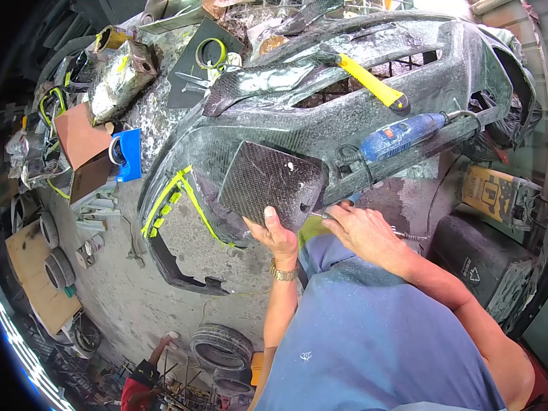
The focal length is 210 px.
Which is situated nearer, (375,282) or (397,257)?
(397,257)

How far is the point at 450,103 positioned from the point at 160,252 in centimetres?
96.5

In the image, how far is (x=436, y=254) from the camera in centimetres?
121.4

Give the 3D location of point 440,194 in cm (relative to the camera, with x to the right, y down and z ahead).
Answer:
(128.3, -9.0, 126.1)

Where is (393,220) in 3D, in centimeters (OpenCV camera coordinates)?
(85.3, 11.3, 132.9)

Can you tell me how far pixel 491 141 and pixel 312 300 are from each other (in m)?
1.478

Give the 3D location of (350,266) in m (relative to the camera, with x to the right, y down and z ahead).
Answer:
(0.145, 0.118, 0.373)

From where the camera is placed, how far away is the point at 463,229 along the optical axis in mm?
994

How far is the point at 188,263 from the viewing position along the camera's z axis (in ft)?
5.510

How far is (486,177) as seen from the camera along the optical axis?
834 mm

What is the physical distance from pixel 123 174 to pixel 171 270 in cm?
39.0

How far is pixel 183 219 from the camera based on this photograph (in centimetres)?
154.8

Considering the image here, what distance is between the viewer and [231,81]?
32.9 cm

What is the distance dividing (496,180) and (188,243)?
230.1cm

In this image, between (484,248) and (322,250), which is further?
(484,248)

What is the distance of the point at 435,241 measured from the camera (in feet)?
4.107

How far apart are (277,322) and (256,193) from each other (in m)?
0.252

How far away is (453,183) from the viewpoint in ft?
3.845

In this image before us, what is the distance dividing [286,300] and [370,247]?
0.616 ft

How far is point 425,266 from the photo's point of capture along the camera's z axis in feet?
0.865

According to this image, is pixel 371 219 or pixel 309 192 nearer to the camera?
pixel 371 219

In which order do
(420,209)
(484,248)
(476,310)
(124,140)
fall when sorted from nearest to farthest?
(476,310) < (124,140) < (484,248) < (420,209)

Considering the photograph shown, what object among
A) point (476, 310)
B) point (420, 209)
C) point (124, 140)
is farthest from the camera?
point (420, 209)
